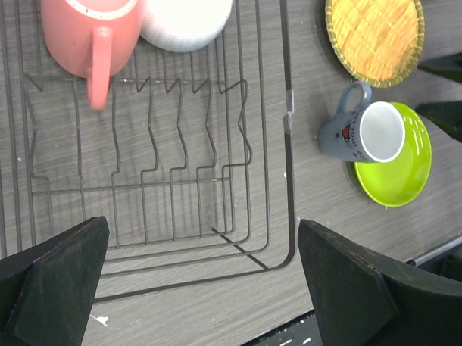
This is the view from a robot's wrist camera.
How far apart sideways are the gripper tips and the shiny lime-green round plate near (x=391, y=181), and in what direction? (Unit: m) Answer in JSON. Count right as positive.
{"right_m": 0.279}

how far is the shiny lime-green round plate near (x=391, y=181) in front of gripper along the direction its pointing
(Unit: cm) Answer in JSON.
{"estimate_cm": 23.3}

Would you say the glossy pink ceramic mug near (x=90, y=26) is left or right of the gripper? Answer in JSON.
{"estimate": "left"}

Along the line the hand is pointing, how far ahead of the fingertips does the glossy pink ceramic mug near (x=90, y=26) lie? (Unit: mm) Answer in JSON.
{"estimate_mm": 153}

